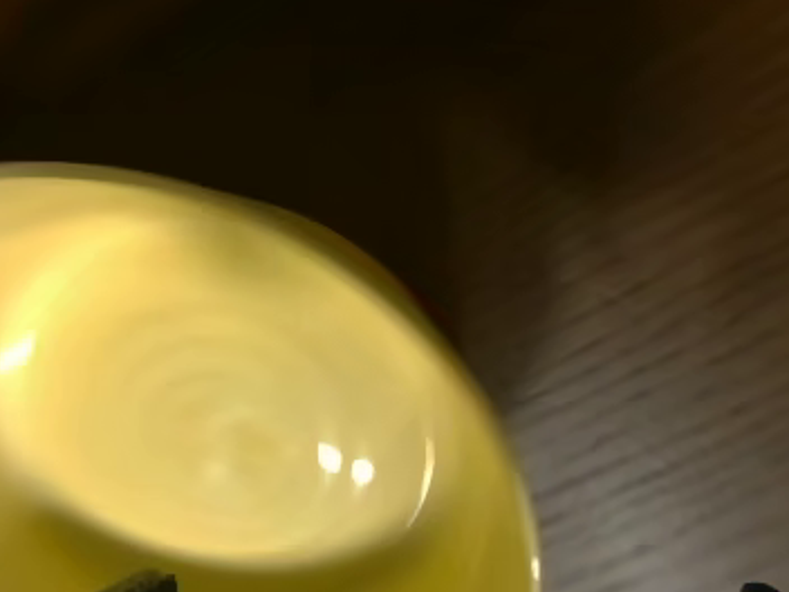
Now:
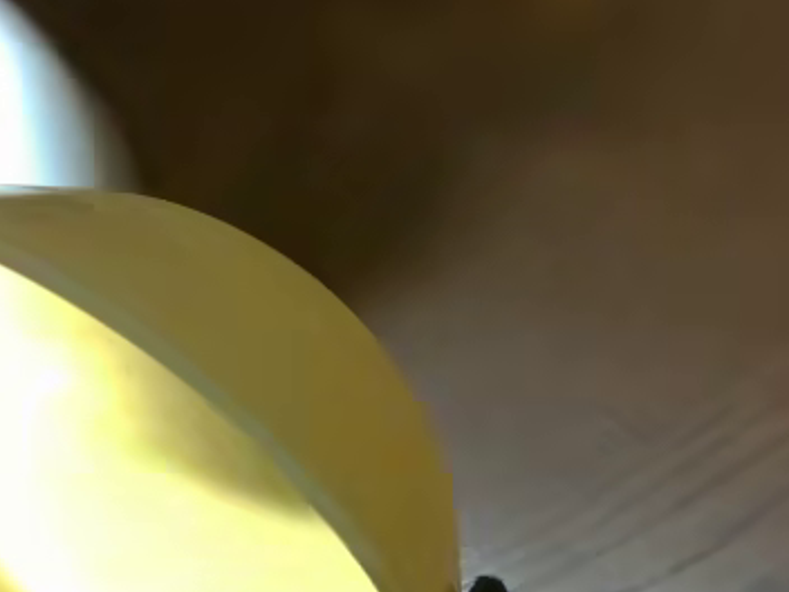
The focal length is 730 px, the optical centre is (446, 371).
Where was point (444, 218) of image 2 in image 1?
[477, 65]
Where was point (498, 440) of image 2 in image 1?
[541, 449]
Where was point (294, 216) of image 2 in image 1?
[189, 45]
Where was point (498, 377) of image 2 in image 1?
[551, 354]
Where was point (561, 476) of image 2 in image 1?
[634, 503]
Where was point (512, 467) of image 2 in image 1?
[558, 488]
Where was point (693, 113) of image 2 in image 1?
out of view
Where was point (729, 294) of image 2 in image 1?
out of view
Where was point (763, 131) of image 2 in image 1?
out of view
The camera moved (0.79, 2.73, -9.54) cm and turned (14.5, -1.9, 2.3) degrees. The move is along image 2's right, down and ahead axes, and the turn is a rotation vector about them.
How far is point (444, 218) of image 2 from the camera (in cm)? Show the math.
Same point in image 1: (477, 65)
Lens distortion: small
With the camera's turn undone = (477, 65) rotated by (-14.5, 1.9, -2.3) degrees = (491, 264)
Shift in x = 491 − 444 = 47 px
Pixels from centre = 491 − 446 = 45 px
Depth = (focal length × move right − pixels from centre × move ahead) ÷ shift = (730 × 0.79 − 45 × (-9.54)) ÷ 47 = (576.7 − (-429.3)) ÷ 47 = 1006 ÷ 47 = 21.4 cm
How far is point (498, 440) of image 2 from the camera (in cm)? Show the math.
Same point in image 1: (541, 449)
Lens distortion: small
With the camera's turn undone = (541, 449) rotated by (-14.5, 1.9, -2.3) degrees = (580, 641)
Shift in y = 641 − 440 = 201 px
Pixels from centre = 641 − 371 = 270 px
Depth = (focal length × move down − pixels from centre × move ahead) ÷ shift = (730 × 2.73 − 270 × (-9.54)) ÷ 201 = (1992.9 − (-2575.8)) ÷ 201 = 4568.7 ÷ 201 = 22.7 cm
